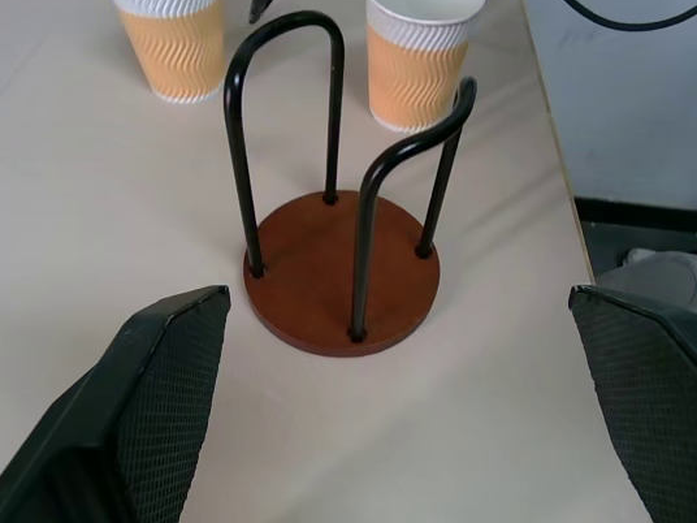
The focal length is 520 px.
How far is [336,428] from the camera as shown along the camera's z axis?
9.22 inches

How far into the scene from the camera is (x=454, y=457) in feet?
0.75

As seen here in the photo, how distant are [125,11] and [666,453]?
0.35 meters

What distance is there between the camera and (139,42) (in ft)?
1.07

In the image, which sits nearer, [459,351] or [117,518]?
[117,518]

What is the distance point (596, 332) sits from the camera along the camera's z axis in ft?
0.31

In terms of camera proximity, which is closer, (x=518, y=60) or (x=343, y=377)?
(x=343, y=377)

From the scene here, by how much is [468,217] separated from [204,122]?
18.9 centimetres

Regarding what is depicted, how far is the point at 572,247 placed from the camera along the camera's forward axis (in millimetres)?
300

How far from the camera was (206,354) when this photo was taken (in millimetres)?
90

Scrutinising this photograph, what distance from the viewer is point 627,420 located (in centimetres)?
8.3

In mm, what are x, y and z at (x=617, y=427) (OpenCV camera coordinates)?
(46, 29, 87)

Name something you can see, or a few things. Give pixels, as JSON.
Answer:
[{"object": "cup holder", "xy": [341, 269]}]

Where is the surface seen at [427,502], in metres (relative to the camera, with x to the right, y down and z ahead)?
(0.034, 0.104, 0.218)

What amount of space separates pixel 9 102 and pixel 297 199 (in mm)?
232

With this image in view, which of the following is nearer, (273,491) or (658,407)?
(658,407)

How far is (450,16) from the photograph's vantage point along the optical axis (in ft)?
1.06

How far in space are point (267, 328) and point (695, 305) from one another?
1.114 feet
